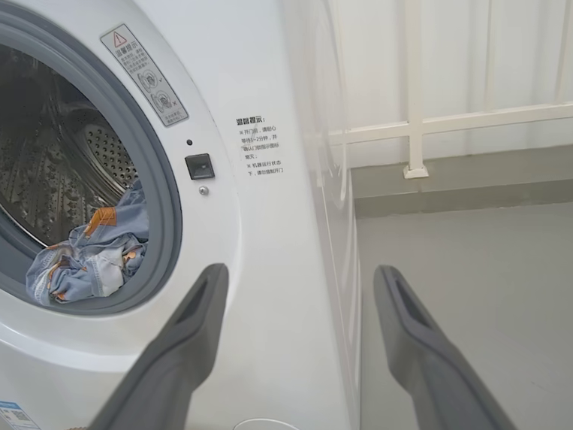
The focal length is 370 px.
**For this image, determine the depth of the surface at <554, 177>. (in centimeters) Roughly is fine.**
Depth: 86 cm.

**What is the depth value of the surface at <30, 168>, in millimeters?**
It's roughly 592 mm from the lens.

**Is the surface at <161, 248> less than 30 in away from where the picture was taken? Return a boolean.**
True

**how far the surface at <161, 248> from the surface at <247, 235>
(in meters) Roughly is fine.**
Just about 0.10 m.

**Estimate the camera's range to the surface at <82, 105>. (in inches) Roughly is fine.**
About 25 in.

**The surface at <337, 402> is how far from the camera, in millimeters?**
Depth: 394 mm.

